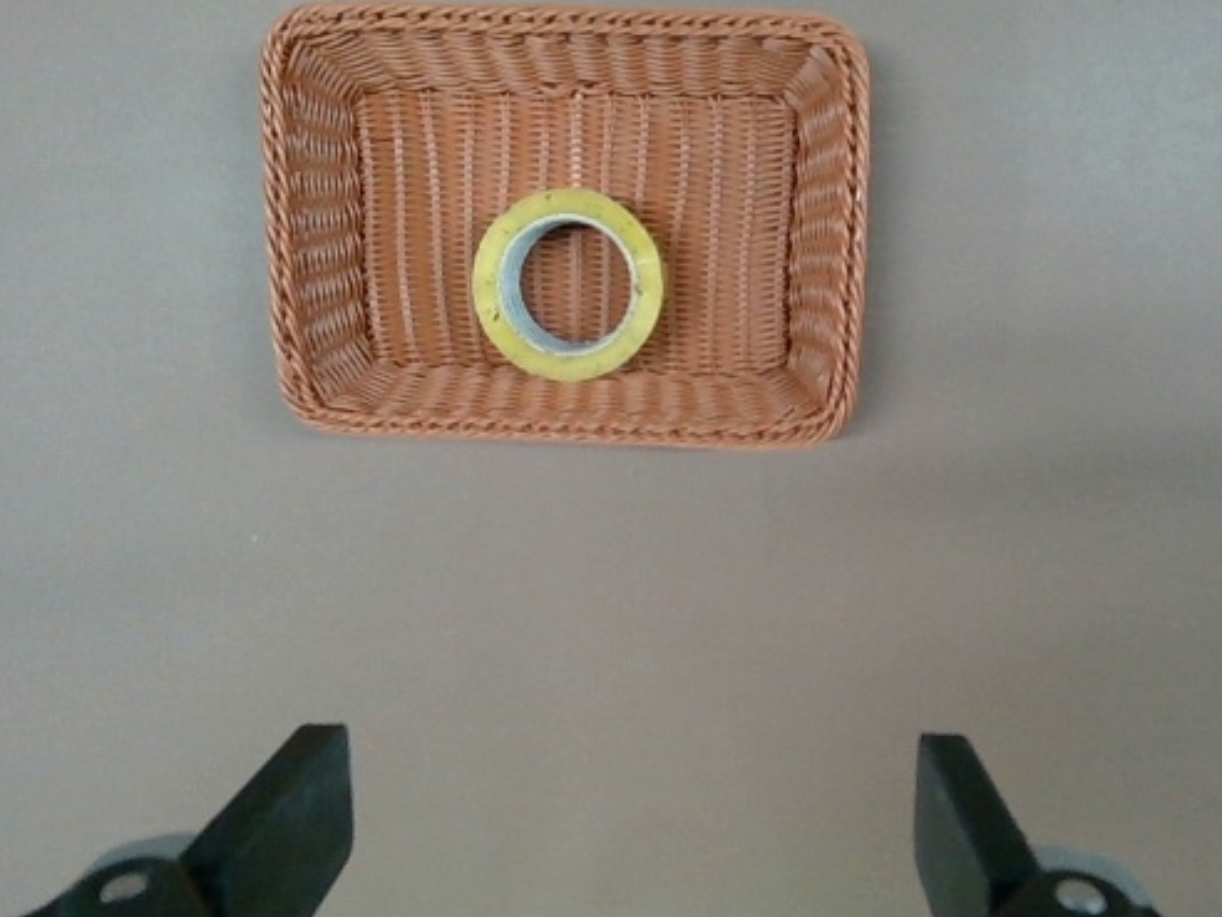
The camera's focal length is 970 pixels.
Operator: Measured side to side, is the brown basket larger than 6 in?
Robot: yes
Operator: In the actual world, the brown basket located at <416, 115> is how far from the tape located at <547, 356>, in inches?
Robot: 6.9
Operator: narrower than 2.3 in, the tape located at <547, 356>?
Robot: no
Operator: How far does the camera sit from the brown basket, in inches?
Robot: 23.5
